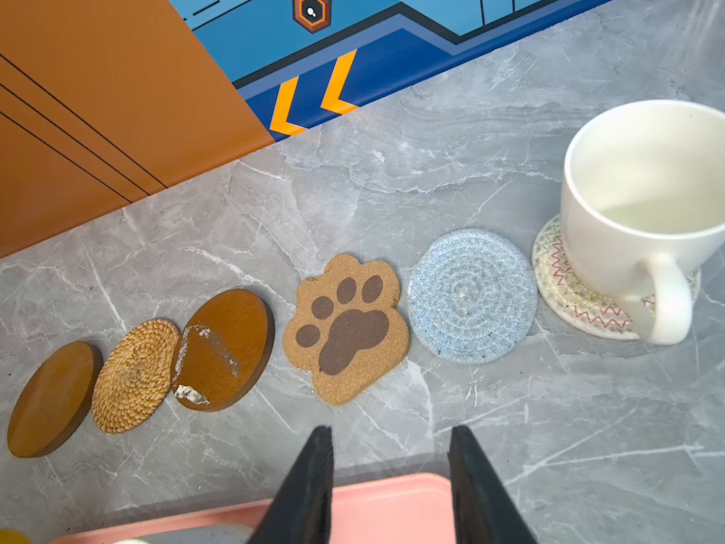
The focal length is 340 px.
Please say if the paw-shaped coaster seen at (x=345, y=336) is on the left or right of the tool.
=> left
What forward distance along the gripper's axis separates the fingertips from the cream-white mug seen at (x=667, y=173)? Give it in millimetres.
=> about 138 mm
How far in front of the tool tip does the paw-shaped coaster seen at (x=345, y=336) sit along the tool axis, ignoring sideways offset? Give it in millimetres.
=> about 170 mm
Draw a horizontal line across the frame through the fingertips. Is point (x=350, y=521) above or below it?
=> below
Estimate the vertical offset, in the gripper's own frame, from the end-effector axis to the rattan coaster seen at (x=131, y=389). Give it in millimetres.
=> 188 mm down
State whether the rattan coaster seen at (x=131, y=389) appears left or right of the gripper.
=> left
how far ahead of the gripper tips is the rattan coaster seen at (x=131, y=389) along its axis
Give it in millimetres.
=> about 190 mm
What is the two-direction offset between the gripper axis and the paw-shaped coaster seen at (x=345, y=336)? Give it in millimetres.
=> 41 mm to the left, 109 mm down
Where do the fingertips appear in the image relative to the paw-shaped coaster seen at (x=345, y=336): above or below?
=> below
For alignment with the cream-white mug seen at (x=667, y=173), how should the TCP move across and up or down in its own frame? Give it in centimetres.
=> 16.5 cm to the right, 3.3 cm up
